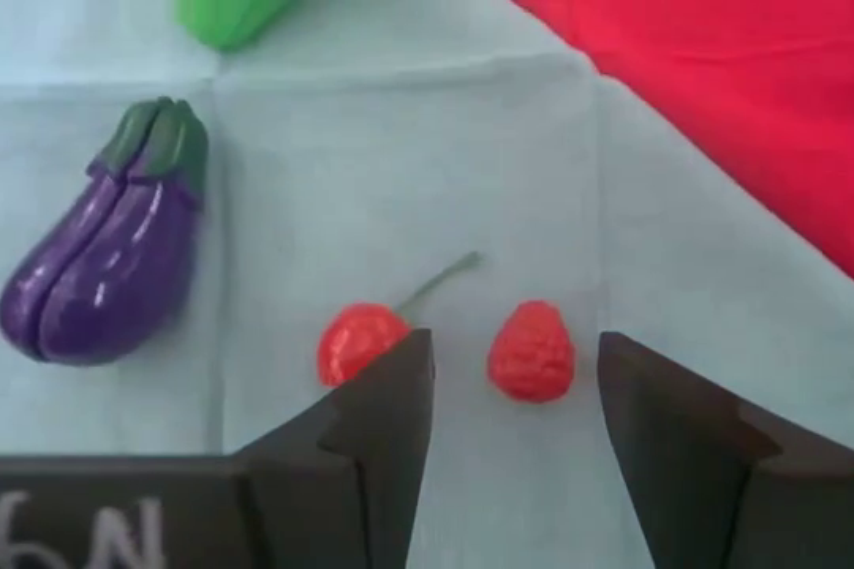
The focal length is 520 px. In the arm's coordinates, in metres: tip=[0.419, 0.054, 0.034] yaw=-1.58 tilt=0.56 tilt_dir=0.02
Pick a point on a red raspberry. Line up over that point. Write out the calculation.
Red raspberry: pixel (529, 365)
Going straight down, the gripper lands at: (510, 372)
Gap right in the image ≈ 0.005 m
Gap up in the image ≈ 0.002 m
Image right, in the arm's axes = (cos(yaw), sin(yaw)) = (cos(-1.58), sin(-1.58)) = (-0.009, -1.000)
Image up, in the arm's axes = (-sin(yaw), cos(yaw)) = (1.000, -0.009)
Move = gap right × image right + gap up × image up = 0.005 × (-0.009, -1.000) + 0.002 × (1.000, -0.009) = (0.002, -0.005) m
Target = tip + move = (0.419, 0.054) + (0.002, -0.005) = (0.421, 0.049) m
Length of the move = √(0.002² + (-0.005)²) = 0.005 m
Lined up before the move (within 0.02 m)? 0.005 < 0.02, so yes
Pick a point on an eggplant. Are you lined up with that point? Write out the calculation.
Eggplant: pixel (97, 286)
Going straight down, the gripper lands at: (510, 372)
Gap right in the image ≈ -0.098 m
Gap up in the image ≈ 0.019 m
Image right, in the arm's axes = (cos(yaw), sin(yaw)) = (cos(-1.58), sin(-1.58)) = (-0.009, -1.000)
Image up, in the arm's axes = (-sin(yaw), cos(yaw)) = (1.000, -0.009)
Move = gap right × image right + gap up × image up = -0.098 × (-0.009, -1.000) + 0.019 × (1.000, -0.009) = (0.020, 0.098) m
Target = tip + move = (0.419, 0.054) + (0.020, 0.098) = (0.439, 0.152) m
Length of the move = √(0.020² + 0.098²) = 0.100 m
Lined up (within 0.02 m)? 0.100 ≥ 0.02, so no
